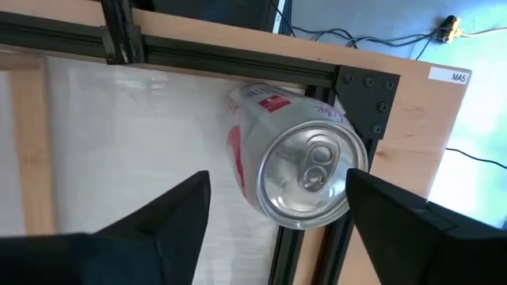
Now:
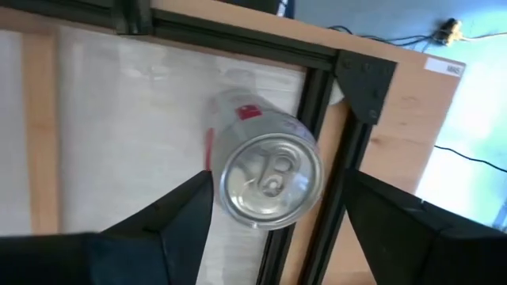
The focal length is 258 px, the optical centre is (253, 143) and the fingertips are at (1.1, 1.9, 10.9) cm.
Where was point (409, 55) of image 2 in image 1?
[412, 65]
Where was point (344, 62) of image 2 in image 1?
[344, 78]
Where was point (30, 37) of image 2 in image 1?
[18, 71]
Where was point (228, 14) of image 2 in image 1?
[221, 35]
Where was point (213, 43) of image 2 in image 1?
[208, 67]
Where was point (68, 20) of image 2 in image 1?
[56, 51]
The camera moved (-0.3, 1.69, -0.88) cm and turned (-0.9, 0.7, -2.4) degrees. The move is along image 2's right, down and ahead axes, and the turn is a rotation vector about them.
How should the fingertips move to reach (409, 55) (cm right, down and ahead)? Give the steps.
Same point in image 1: (412, 65)
Lens distortion: small
Corrected for the turn = (412, 65) rotated by (0.9, -0.7, 2.4) degrees = (412, 68)
Parallax in y = 68 - 55 = 13 px
Pixels from centre = 68 - 143 = -75 px
Depth = (focal length · move down - pixels from centre · move ahead) / parallax = (258 · 1.69 - (-75) · (-0.88)) / 13 = (436.02 - 66) / 13 = 370.02 / 13 = 28.5 cm
Right of the camera ≈ 17.5 cm
Down from the camera ≈ -9.9 cm
From the fingertips = (right, down, depth) - fingertips = (17.5, -9.9, 28.5) - (1.1, 1.9, 10.9) = (16.4, -11.8, 17.6) cm
Between the fingers? no
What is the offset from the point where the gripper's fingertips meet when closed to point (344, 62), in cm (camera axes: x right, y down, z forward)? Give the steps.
Same point in image 1: (344, 78)
Lens distortion: small
Corrected for the turn = (344, 78) rotated by (0.9, -0.7, 2.4) degrees = (344, 78)
Parallax in y = 78 - 62 = 16 px
Pixels from centre = 78 - 143 = -65 px
Depth = (focal length · move down - pixels from centre · move ahead) / parallax = (258 · 1.69 - (-65) · (-0.88)) / 16 = (436.02 - 57.2) / 16 = 378.82 / 16 = 23.7 cm
Right of the camera = (x - centre x) · depth / focal length = (344 - 253) · 23.7 / 258 = 8.4 cm
Down from the camera = (y - centre y) · depth / focal length = (62 - 143) · 23.7 / 258 = -7.4 cm
From the fingertips = (right, down, depth) - fingertips = (8.4, -7.4, 23.7) - (1.1, 1.9, 10.9) = (7.3, -9.3, 12.8) cm
Between the fingers? no
